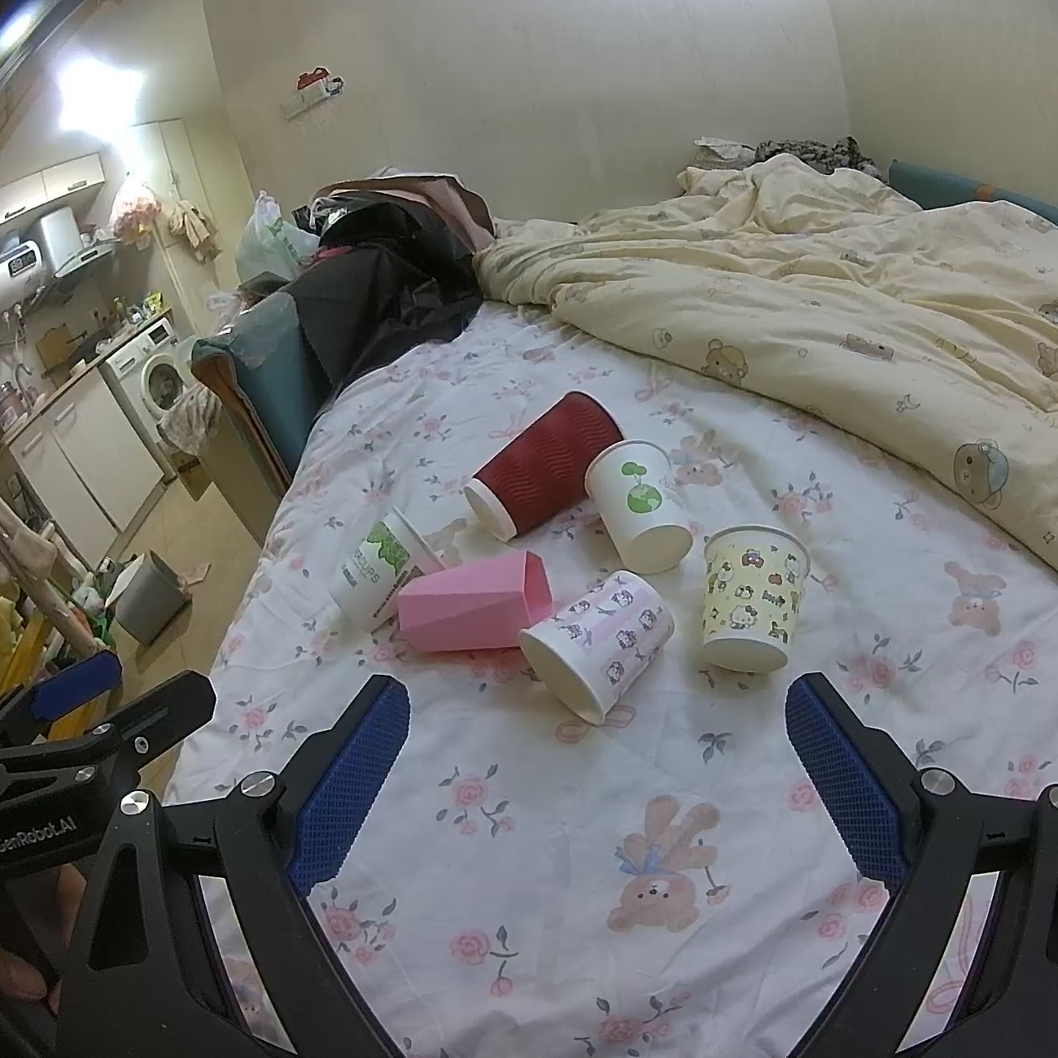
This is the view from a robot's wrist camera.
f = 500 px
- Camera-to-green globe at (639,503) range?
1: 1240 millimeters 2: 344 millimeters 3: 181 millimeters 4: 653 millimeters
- 2
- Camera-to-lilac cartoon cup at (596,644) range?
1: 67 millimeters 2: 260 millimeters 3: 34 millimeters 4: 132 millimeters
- 2
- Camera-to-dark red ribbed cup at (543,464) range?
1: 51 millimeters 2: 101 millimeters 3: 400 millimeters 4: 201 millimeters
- 3
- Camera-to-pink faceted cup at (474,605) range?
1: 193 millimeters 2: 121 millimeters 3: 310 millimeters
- 3
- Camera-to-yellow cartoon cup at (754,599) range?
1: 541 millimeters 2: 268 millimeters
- 2
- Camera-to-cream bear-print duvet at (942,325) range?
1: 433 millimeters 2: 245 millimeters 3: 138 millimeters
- 1
